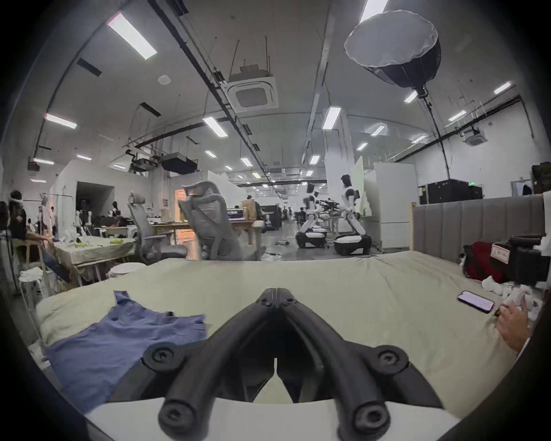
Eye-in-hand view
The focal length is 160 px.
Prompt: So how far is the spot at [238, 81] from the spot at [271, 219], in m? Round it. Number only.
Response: 6.1

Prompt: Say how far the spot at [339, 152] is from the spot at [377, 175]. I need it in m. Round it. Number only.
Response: 3.4

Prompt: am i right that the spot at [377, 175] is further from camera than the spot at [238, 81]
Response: yes

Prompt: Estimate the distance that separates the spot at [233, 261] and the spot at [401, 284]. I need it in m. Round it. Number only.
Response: 1.0

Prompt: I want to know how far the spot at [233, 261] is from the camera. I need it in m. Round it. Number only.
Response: 1.1

